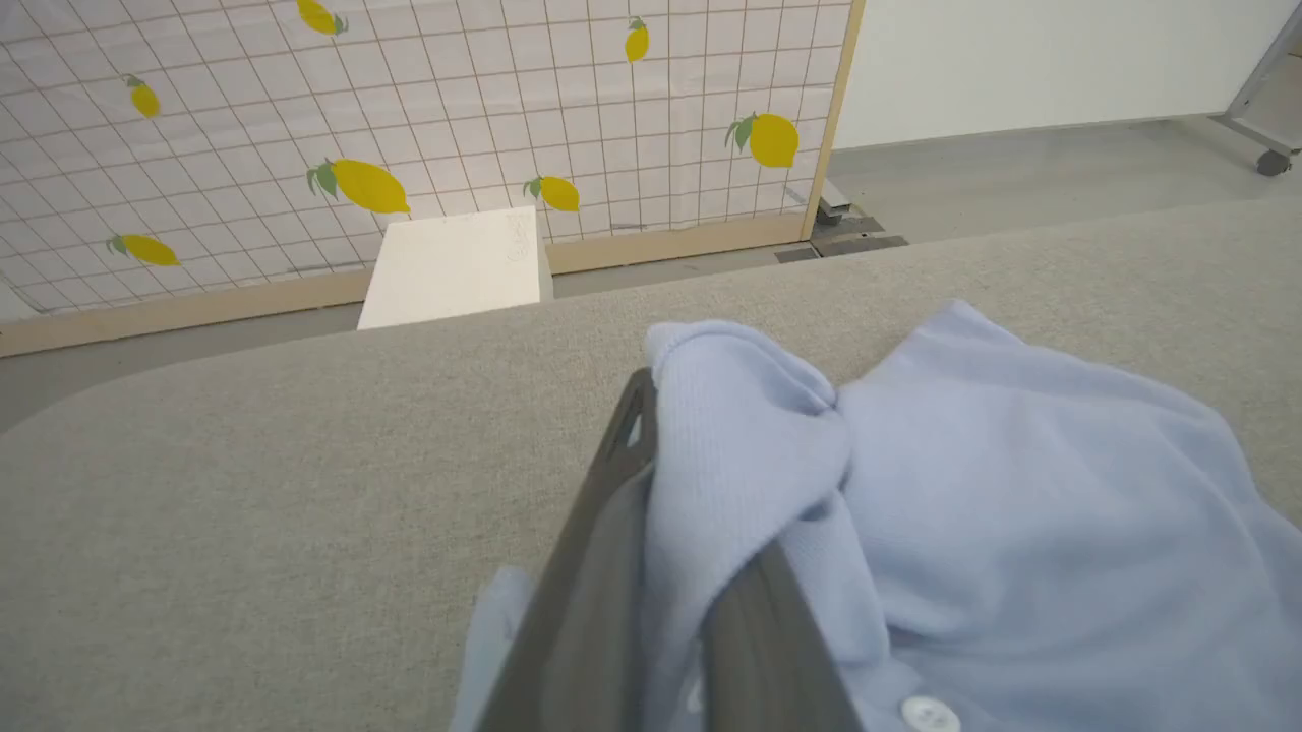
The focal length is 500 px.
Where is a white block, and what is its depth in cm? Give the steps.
Position in the image: (454, 264)
Edges: (372, 276), (543, 254)
Span in the image = sqrt((543 - 372)^2 + (276 - 254)^2) = 172 px
Physical span ≈ 23.2 cm
Distance from the camera = focal length * physical span / span in the image = 500 * 23.2 / 172 = 67.4 cm
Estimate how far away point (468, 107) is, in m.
0.635
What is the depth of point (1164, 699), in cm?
12.2
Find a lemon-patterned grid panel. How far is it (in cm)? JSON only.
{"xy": [407, 103], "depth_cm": 61.8}
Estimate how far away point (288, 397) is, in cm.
25.0
